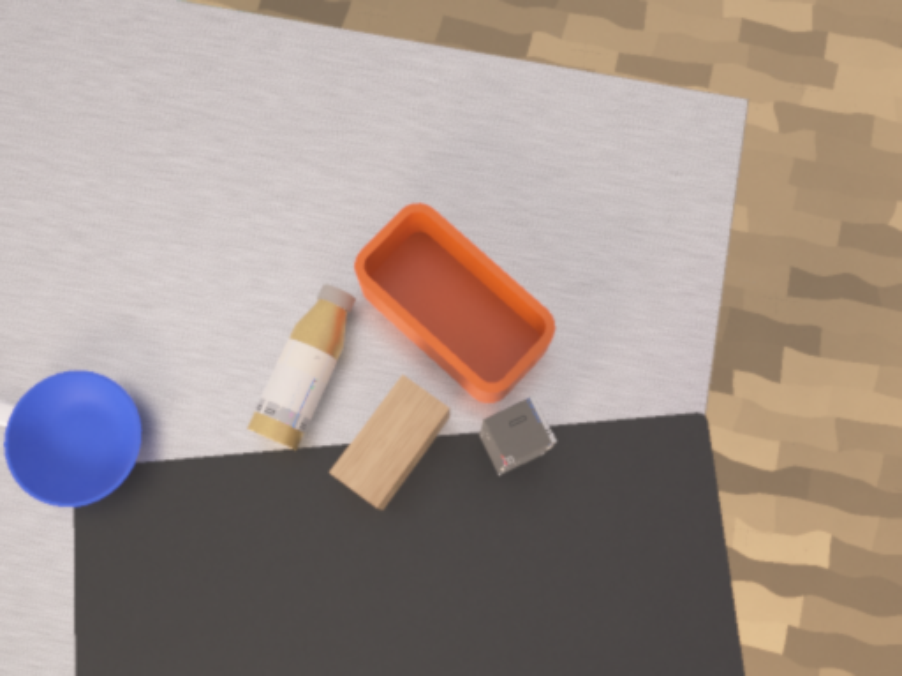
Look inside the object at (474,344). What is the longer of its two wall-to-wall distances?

0.146 metres

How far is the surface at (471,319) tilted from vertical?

90 deg

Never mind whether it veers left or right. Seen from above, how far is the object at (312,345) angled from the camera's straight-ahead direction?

23 deg

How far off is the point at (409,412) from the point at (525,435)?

0.099 metres

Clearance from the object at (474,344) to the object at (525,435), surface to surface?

0.018 metres

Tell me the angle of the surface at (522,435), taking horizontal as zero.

0 deg

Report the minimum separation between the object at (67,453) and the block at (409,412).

0.158 metres

